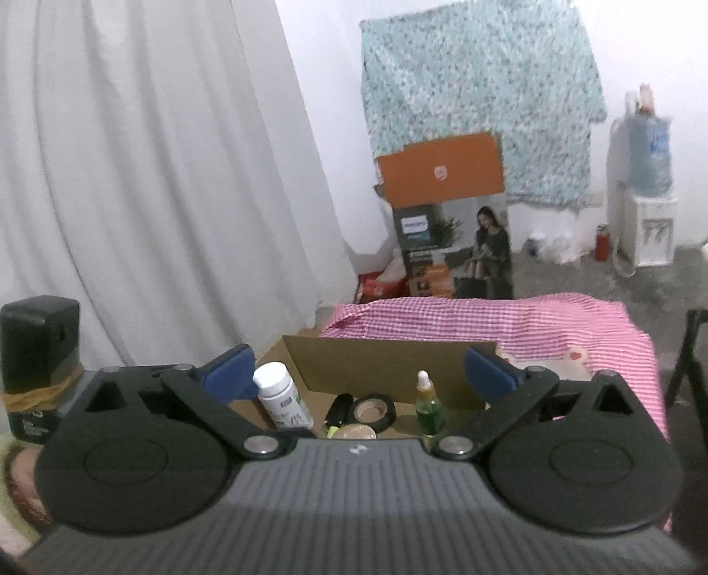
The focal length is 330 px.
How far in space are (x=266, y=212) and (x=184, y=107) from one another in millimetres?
615

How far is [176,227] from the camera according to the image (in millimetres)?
1141

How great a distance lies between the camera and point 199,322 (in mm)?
1234

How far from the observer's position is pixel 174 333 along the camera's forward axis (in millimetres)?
1132

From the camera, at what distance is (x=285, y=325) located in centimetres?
158.6

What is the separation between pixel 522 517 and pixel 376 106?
2009 mm

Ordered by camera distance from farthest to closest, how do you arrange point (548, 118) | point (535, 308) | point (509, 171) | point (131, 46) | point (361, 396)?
point (509, 171)
point (548, 118)
point (131, 46)
point (535, 308)
point (361, 396)

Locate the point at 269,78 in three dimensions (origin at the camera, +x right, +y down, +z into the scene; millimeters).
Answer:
(-427, -922, 1349)

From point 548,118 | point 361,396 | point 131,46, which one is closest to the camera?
point 361,396

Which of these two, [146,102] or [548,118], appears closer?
[146,102]

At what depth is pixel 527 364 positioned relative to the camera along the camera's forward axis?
1.432 ft

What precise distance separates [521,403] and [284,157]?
162.2cm

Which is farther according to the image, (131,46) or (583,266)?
(583,266)

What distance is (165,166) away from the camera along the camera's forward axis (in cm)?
107.2

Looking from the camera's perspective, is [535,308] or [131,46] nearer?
[535,308]

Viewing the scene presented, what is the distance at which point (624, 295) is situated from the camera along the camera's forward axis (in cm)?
111.9

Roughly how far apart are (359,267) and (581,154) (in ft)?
4.389

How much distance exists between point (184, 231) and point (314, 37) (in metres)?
1.182

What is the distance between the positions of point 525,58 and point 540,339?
5.083 feet

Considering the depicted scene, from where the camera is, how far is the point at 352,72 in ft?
5.657

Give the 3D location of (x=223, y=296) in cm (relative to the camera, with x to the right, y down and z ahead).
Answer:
(-57.2, 10.5, 132.2)

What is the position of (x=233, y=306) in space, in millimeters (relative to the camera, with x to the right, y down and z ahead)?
(-544, 154, 1364)

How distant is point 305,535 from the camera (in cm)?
3.5
